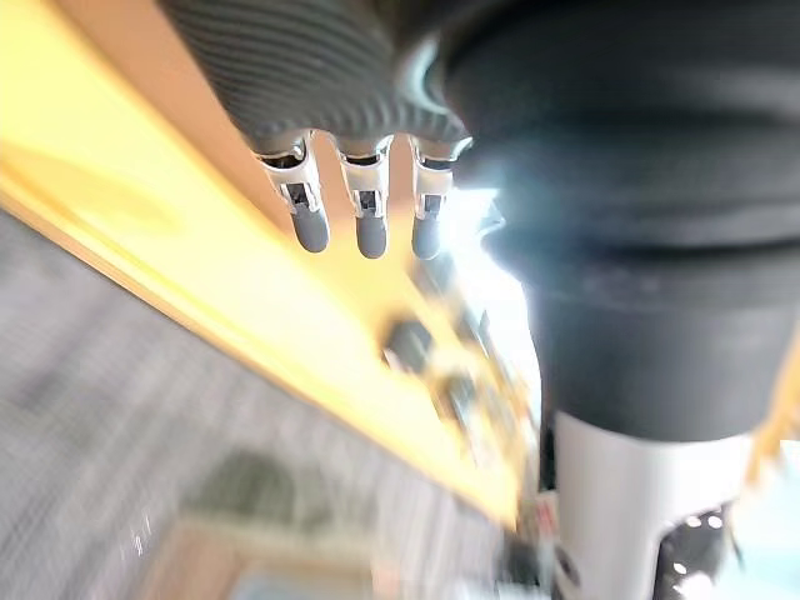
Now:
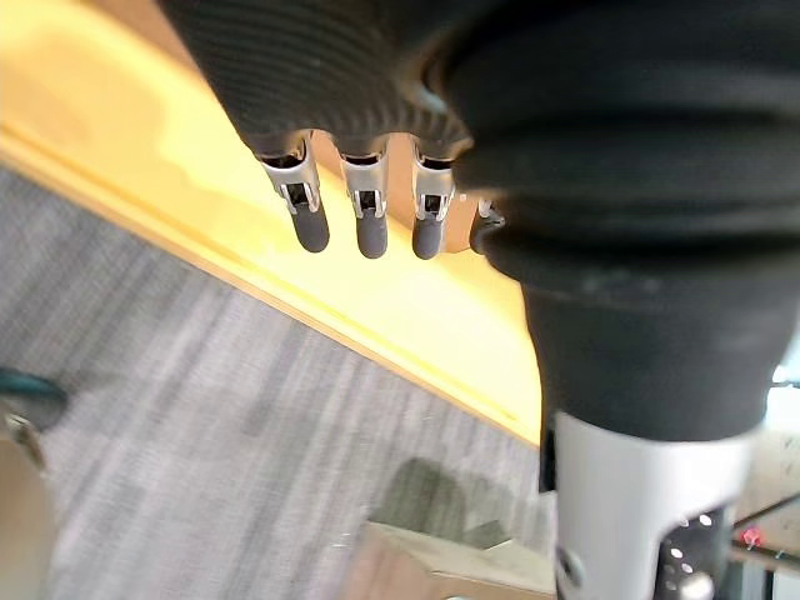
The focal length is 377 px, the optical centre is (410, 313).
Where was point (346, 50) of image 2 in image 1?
on the gripper
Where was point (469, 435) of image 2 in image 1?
[305, 425]
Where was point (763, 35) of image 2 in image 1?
on the gripper
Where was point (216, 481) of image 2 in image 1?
out of view
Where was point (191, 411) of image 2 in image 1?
out of view
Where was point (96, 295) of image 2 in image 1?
out of view
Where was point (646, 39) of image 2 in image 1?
on the gripper
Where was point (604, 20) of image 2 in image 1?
on the gripper
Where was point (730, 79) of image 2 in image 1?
on the gripper
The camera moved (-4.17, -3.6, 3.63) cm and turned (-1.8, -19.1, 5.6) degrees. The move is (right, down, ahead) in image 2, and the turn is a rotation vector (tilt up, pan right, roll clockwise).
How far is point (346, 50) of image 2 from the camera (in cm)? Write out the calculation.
In image 1: it moves with the camera, so can't triangulate
Depth ~ 6.3 cm
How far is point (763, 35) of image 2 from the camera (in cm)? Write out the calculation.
In image 1: it moves with the camera, so can't triangulate
Depth ~ 3.5 cm
